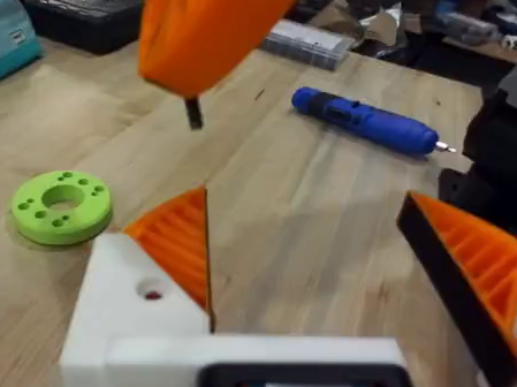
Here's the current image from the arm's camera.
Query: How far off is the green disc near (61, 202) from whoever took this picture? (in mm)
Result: Approx. 409 mm
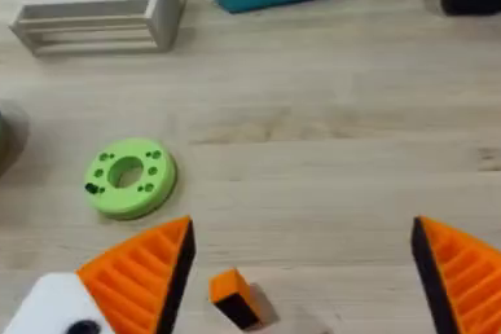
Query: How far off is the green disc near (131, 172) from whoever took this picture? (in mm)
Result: Approx. 494 mm
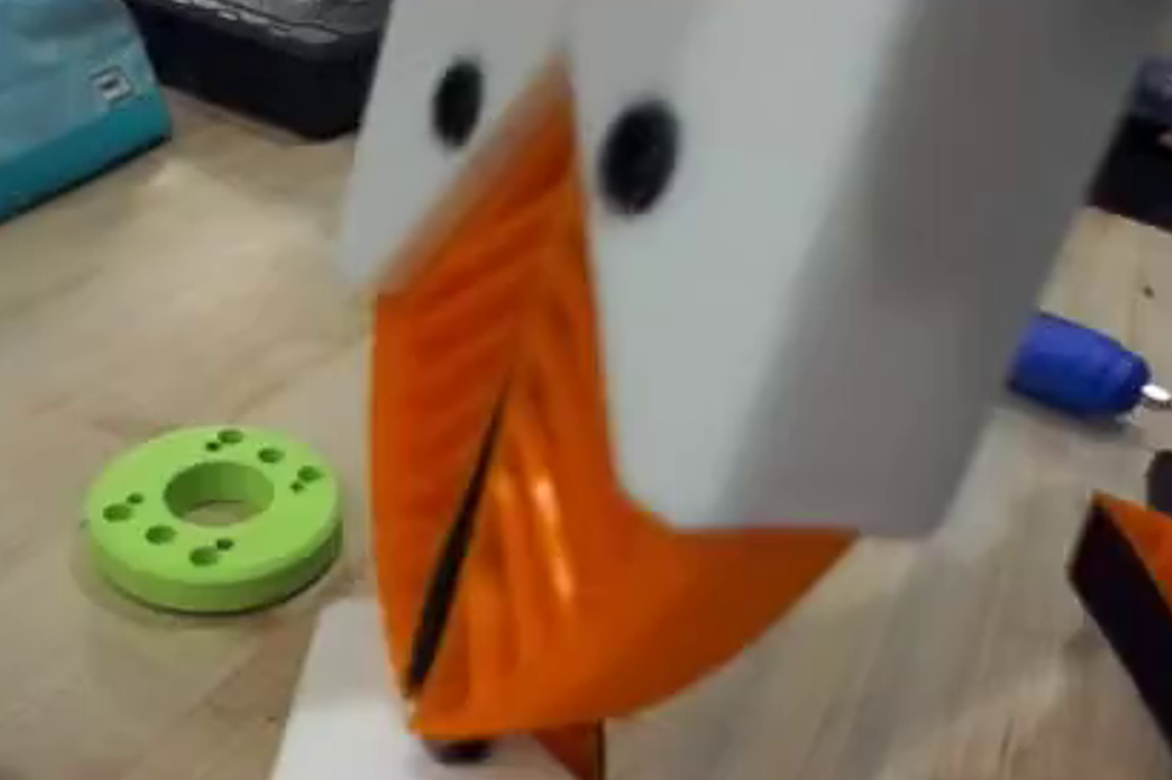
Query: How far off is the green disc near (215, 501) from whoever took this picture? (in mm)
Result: Approx. 406 mm
